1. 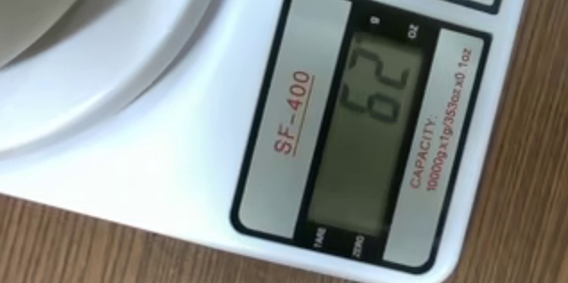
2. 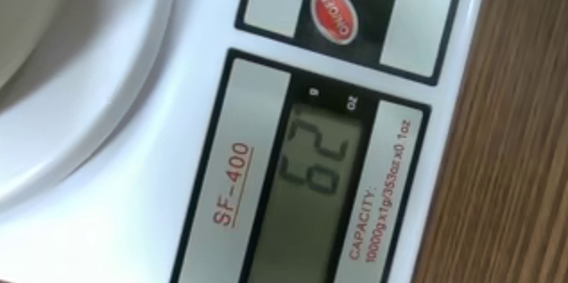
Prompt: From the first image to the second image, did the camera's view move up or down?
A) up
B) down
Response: A) up

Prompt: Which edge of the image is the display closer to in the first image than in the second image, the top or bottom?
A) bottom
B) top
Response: B) top

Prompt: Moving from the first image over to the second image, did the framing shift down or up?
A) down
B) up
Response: B) up

